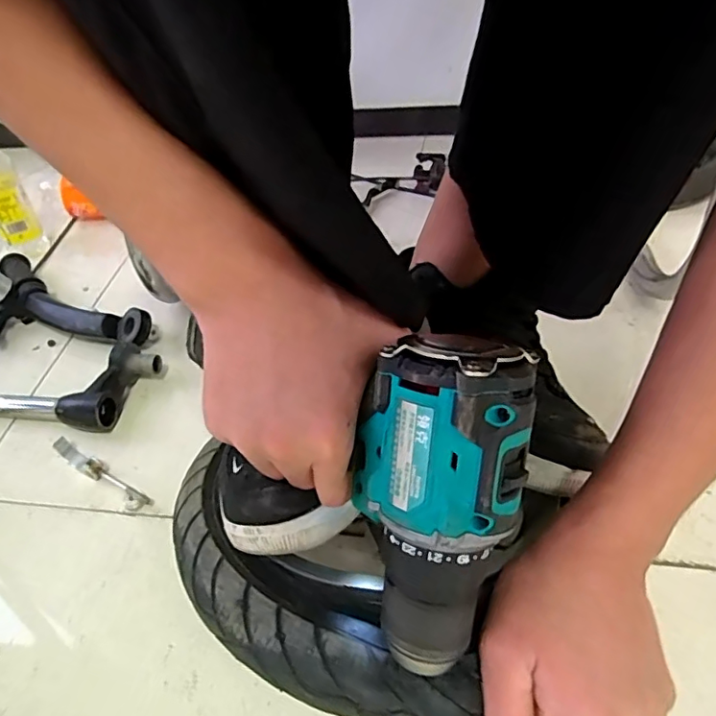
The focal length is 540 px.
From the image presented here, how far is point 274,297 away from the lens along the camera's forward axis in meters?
0.231

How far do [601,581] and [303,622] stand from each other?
0.466 ft

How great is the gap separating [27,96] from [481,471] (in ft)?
0.778

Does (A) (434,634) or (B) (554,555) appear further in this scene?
(B) (554,555)

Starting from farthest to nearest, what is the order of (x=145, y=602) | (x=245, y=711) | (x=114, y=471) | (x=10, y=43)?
(x=114, y=471) > (x=145, y=602) > (x=245, y=711) > (x=10, y=43)

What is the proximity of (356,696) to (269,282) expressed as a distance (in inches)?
7.66

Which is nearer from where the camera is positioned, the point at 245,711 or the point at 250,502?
the point at 250,502

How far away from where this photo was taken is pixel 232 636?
268mm

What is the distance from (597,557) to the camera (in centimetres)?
25.5

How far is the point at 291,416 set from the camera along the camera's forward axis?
0.740ft

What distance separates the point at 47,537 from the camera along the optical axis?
1.365 feet

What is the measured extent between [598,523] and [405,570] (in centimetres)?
9.6

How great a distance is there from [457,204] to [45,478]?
1.364 ft

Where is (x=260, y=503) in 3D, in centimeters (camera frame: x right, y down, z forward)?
(-5.1, 7.6, 26.9)

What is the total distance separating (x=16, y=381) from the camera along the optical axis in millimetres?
548

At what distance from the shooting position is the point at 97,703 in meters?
0.326

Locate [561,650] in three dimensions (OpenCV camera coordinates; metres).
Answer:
(0.088, 0.129, 0.238)

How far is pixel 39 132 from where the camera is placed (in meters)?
0.223

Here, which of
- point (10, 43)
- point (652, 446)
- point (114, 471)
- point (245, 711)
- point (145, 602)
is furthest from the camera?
point (114, 471)

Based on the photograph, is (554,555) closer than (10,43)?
No

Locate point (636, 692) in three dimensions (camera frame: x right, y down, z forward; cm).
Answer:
(12.2, 14.9, 24.3)

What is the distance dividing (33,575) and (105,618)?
3.20 inches

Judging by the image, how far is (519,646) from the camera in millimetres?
241
